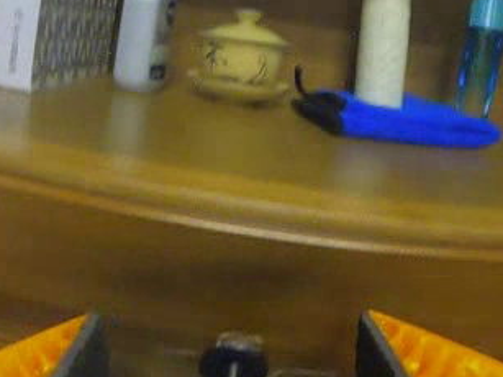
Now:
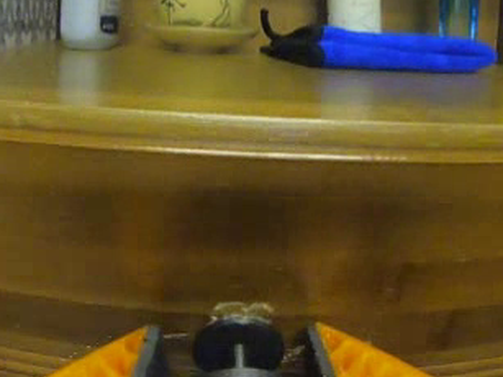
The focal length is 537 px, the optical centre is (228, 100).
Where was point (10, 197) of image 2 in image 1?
[73, 239]
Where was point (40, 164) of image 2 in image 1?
[100, 218]
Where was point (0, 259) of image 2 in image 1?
[58, 283]
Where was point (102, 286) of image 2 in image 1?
[135, 310]
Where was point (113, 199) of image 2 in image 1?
[153, 249]
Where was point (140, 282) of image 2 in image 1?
[164, 310]
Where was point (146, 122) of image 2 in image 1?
[184, 194]
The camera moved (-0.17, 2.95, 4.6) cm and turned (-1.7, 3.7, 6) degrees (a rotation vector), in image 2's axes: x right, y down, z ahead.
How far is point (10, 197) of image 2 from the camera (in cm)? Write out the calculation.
Match in image 1: (73, 239)
Lens distortion: too large to triangulate
Depth ~ 14.6 cm
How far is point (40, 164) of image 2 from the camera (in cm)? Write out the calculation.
Match in image 1: (100, 218)
Lens distortion: too large to triangulate
Depth ~ 14.5 cm
